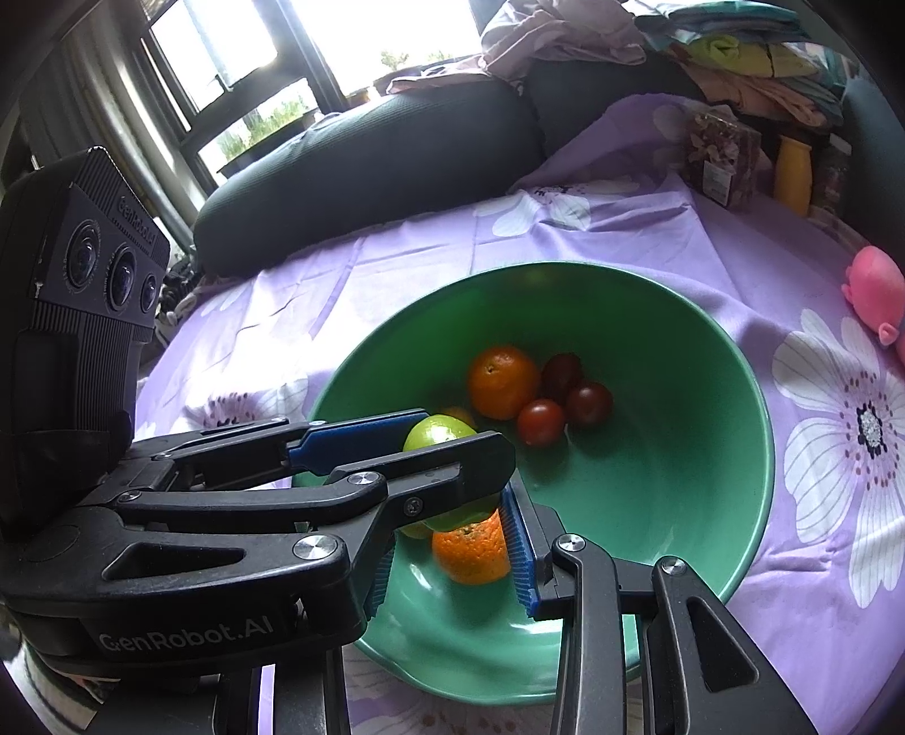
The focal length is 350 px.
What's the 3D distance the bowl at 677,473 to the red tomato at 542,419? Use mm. Measured in 3D, the distance from the bowl at 677,473 to the red tomato at 542,419 is 78 mm.
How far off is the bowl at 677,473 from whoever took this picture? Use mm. The bowl at 677,473 has a depth from the camera of 144 mm.
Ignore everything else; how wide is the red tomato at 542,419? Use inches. The true width of the red tomato at 542,419 is 1.0 in.
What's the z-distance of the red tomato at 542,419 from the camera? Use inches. Seen from the camera, the red tomato at 542,419 lies at a depth of 7.1 in.
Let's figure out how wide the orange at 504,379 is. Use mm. The span of the orange at 504,379 from edge to edge is 42 mm.
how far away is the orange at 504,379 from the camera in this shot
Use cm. Relative to the camera, the orange at 504,379 sits at a depth of 19.0 cm.
